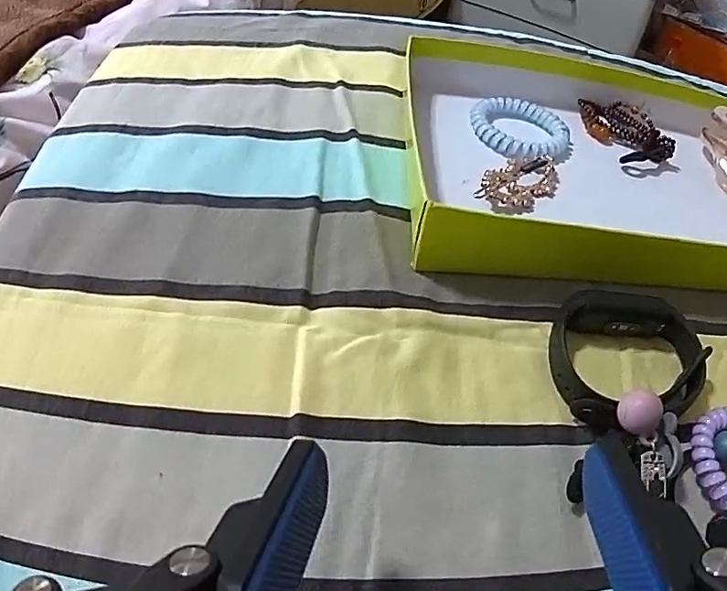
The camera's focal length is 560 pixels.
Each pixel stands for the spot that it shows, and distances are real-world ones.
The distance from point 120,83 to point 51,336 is 17.9 centimeters.
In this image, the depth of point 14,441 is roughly 15.7 centimeters.
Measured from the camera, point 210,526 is 14.9 centimeters away.
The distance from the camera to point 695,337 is 18.8 centimeters.
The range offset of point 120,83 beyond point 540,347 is 9.5 centimeters.
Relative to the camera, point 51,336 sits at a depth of 18.4 centimeters.
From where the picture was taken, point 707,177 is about 28.5 centimeters away.
